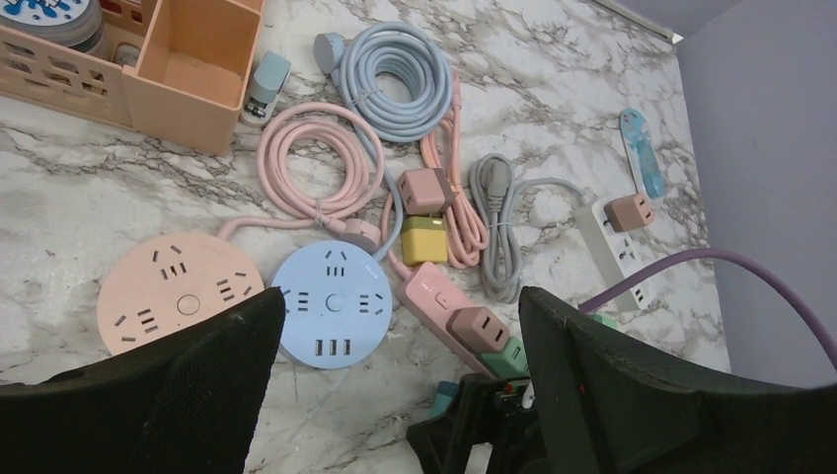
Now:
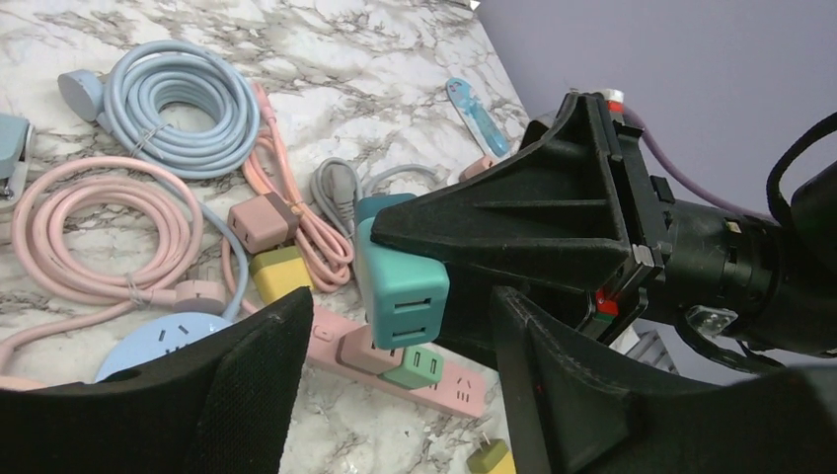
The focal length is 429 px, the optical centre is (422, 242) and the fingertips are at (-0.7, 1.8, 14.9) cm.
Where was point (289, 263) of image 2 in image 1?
[434, 232]
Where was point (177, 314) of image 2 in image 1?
[341, 242]
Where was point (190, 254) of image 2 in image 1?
[365, 198]
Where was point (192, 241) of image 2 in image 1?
[371, 189]
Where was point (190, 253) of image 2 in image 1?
[366, 198]
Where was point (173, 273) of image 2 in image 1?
[348, 209]
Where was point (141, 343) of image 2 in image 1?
[312, 255]
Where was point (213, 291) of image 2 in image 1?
[373, 234]
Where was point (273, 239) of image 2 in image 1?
[429, 208]
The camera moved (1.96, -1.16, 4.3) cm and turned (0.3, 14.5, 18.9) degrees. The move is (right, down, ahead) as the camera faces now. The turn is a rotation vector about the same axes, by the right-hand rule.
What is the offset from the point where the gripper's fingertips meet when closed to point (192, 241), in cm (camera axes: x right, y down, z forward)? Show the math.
In image 1: (371, 189)
Lens distortion: small
Corrected for the turn = (371, 189) rotated by (-0.3, -14.5, -18.9) degrees = (241, 227)
Disparity in x = 241 - 192 = 49 px
Pixels from centre = 241 - 422 = -181 px
Depth = (focal length * move right - pixels from centre * move ahead) / disparity = (429 * 1.96 - (-181) * 4.3) / 49 = (840.84 - (-778.3)) / 49 = 1619.14 / 49 = 33.0 cm
Right of the camera ≈ -17.8 cm
Down from the camera ≈ -0.1 cm
From the fingertips = (right, down, depth) - fingertips = (-17.8, -0.1, 33.0) - (-0.7, 1.8, 14.9) = (-17.1, -1.9, 18.1) cm
Between the fingers? no
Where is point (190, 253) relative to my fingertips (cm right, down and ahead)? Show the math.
In image 1: (366, 198)
Lens distortion: small
Corrected for the turn = (366, 198) rotated by (-0.3, -14.5, -18.9) degrees = (239, 238)
Disparity in x = 239 - 190 = 49 px
Pixels from centre = 239 - 422 = -183 px
Depth = (focal length * move right - pixels from centre * move ahead) / disparity = (429 * 1.96 - (-183) * 4.3) / 49 = (840.84 - (-786.9)) / 49 = 1627.74 / 49 = 33.2 cm
Right of the camera = (x - centre x) * depth / focal length = (190 - 422) * 33.2 / 429 = -18.0 cm
Down from the camera = (y - centre y) * depth / focal length = (253 - 242) * 33.2 / 429 = 0.9 cm
From the fingertips = (right, down, depth) - fingertips = (-18.0, 0.9, 33.2) - (-0.7, 1.8, 14.9) = (-17.3, -0.9, 18.3) cm
Between the fingers? no
